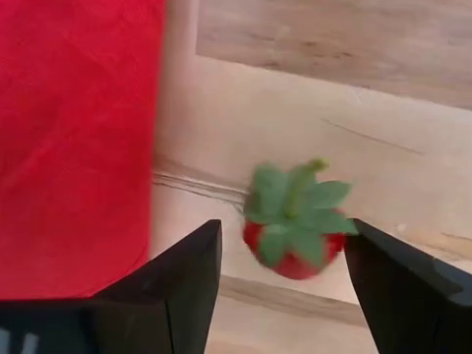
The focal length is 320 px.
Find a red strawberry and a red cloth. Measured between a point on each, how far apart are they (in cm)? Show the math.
Red strawberry: pixel (294, 237), depth ≈ 10.5 cm
Red cloth: pixel (44, 138), depth ≈ 8.6 cm
Difference across the image ≈ 7.6 cm
Depth difference = 10.5 − 8.6 = 1.9 cm
Distance = √(difference across the image² + depth difference²) = √(7.6² + 1.9²) = 7.8 cm
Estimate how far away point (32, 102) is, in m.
0.08
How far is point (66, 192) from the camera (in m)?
0.10
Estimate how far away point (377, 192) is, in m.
0.12
